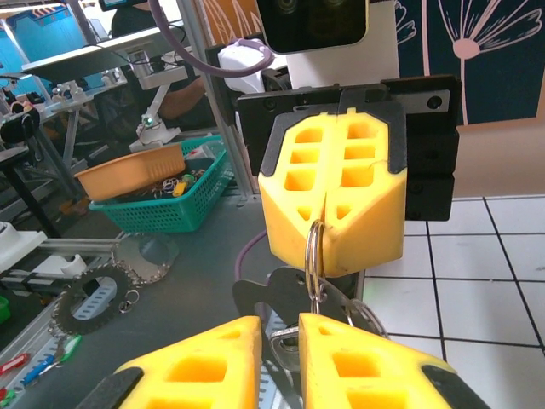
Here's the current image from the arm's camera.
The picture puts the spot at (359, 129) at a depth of 130 mm.
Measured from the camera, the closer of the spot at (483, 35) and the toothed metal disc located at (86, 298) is the spot at (483, 35).
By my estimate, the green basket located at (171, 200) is 663 mm from the camera.
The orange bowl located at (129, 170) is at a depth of 672 mm.
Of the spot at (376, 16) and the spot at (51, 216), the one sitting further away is the spot at (51, 216).
